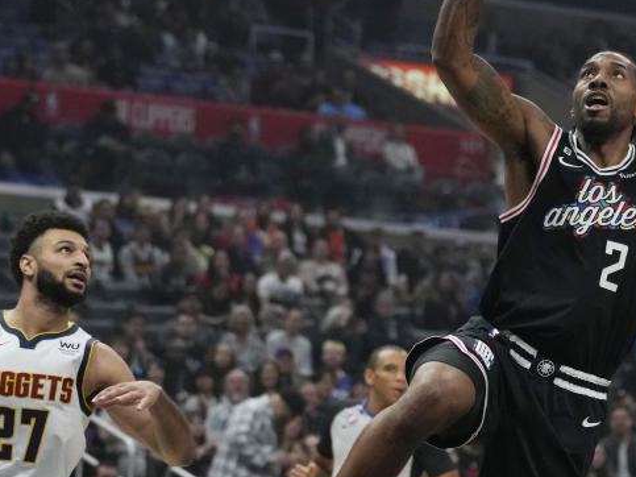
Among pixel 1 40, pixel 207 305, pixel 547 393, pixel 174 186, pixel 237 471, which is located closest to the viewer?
pixel 547 393

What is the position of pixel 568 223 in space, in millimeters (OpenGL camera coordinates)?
(815, 49, -5767)

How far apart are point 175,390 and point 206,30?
37.1 feet

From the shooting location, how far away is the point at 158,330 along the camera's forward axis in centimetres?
1597

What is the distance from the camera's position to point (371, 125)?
73.3ft

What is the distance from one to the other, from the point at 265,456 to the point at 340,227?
6.07m

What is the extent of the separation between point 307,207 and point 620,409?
18.9 feet

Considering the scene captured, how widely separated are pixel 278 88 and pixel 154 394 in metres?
17.4

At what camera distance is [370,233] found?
63.3ft

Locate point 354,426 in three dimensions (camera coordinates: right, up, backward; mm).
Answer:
(177, -900, -8463)

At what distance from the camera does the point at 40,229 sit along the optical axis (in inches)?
251

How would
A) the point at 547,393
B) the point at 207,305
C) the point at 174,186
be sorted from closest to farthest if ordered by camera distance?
the point at 547,393
the point at 207,305
the point at 174,186

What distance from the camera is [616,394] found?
1651 centimetres

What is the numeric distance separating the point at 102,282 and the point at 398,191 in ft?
17.8

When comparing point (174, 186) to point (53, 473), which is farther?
point (174, 186)

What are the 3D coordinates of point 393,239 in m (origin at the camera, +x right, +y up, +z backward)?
(0.89, -0.01, -20.94)

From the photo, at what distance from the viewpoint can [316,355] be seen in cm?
1640

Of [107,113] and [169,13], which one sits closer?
[107,113]

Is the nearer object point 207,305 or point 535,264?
point 535,264

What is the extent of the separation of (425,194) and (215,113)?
282cm

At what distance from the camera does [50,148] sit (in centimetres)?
1914

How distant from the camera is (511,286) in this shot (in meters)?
5.81

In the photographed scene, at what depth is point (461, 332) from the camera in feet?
19.1
